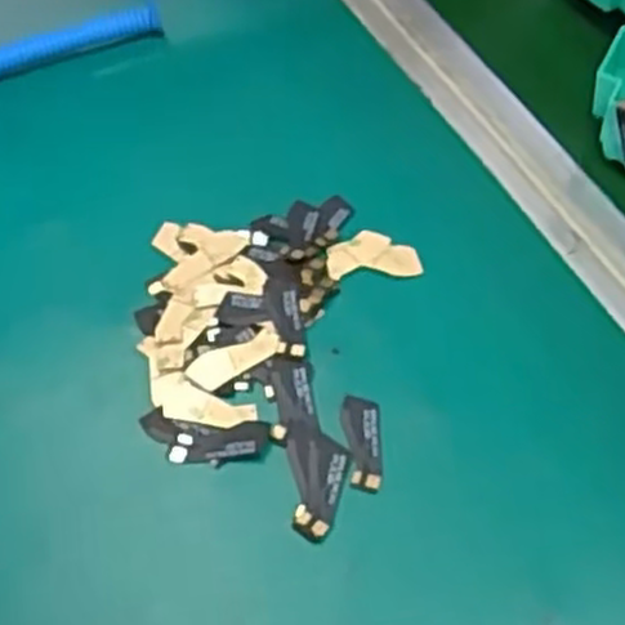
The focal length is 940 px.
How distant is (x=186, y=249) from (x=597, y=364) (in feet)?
0.562

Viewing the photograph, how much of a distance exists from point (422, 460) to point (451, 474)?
1.2 centimetres

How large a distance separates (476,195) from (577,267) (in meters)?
0.056

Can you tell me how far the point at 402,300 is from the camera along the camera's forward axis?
0.374m

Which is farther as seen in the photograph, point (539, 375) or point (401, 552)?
point (539, 375)

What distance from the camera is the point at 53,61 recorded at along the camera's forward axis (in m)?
0.468

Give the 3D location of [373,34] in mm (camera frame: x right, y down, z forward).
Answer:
(30, -139, 468)

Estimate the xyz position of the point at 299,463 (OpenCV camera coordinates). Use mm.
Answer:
(-5, 54, 334)

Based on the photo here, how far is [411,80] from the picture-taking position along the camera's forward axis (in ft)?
1.469

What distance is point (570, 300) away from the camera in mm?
369

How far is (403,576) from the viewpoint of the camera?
12.16 inches

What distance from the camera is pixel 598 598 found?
29.8 centimetres

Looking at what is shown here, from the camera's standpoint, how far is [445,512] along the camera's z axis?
32.0 cm

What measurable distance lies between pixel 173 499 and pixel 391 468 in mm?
77

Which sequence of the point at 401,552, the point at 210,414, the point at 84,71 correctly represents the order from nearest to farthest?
1. the point at 401,552
2. the point at 210,414
3. the point at 84,71

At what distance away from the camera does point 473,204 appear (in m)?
0.401

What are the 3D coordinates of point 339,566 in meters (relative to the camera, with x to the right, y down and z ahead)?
(0.009, 0.085, 0.313)

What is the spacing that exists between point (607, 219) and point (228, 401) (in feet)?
0.582

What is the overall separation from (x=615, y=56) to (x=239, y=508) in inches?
10.13

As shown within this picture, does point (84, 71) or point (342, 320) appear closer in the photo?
point (342, 320)

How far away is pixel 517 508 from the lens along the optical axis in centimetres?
31.7

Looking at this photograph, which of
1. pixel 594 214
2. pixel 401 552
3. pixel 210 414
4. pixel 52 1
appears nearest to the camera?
pixel 401 552

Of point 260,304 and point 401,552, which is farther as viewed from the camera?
point 260,304
